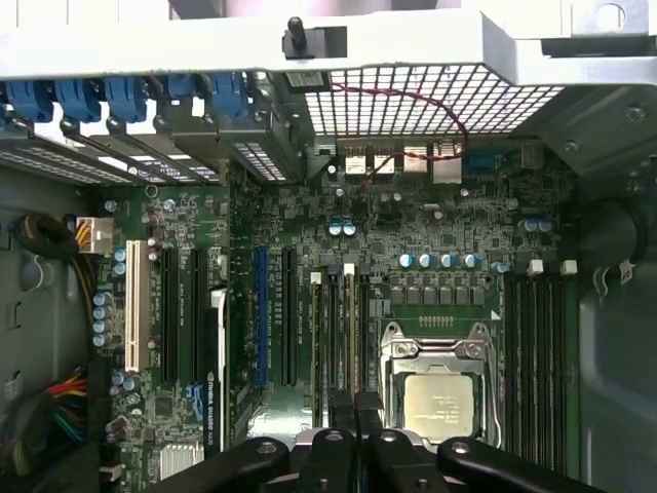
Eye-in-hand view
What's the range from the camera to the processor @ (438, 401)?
The depth at the processor @ (438, 401) is 25.7cm.
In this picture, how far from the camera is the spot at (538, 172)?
Along the camera's viewing axis, the spot at (538, 172) is 26.5cm out.
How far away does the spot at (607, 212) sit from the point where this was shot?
The estimated depth of the spot at (607, 212) from the camera is 23.1cm.
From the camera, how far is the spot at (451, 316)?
Measured from the camera, the spot at (451, 316) is 26.5cm away.
